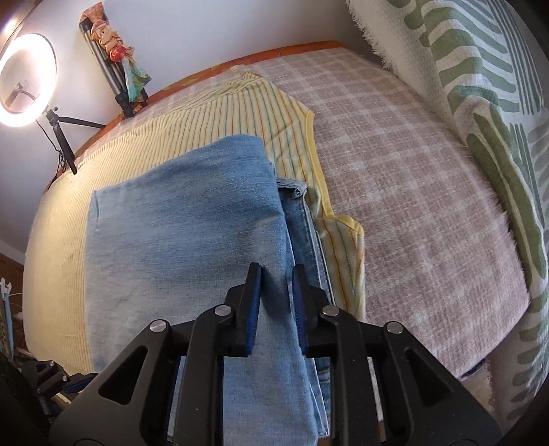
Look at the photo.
Distance of the spot at pixel (206, 109) from the lens? (Unit: meters)
Answer: The depth is 0.293 m.
What's the z-distance of the pants at (178, 220) from the camera? (Unit: meters)
Answer: Close to 0.133 m.
The pants at (178, 220) is how far from the spot at pixel (250, 68)? (Unit: meters)
Answer: The distance is about 0.362 m.
Guess how far the pink checked blanket at (411, 192) is from the lens. (Unit: meters)
Answer: Roughly 0.188 m from the viewpoint.
